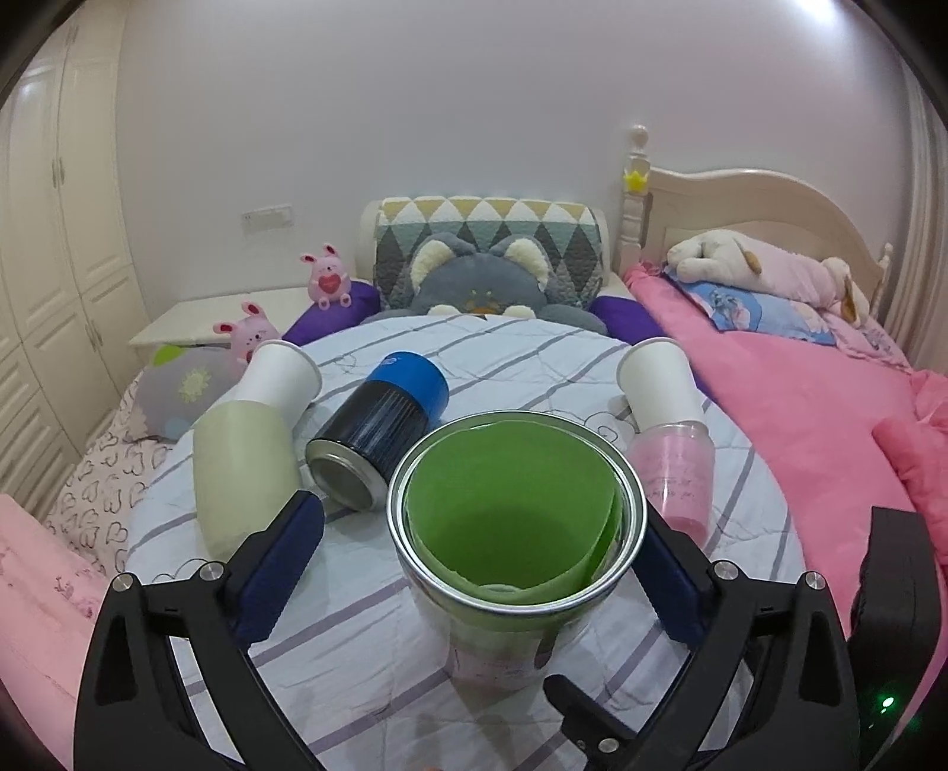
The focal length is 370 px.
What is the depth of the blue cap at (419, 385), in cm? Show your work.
Physical size ≈ 5.9 cm
Endpoints: (382, 360), (446, 403)
Apparent size = √((446 - 382)² + (403 - 360)²) = 77 px
Distance from the camera = focal length · physical size / apparent size = 370 · 5.9 / 77 = 28.4 cm
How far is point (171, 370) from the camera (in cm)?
87.4
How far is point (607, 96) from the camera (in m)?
0.809
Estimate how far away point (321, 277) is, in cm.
83.3
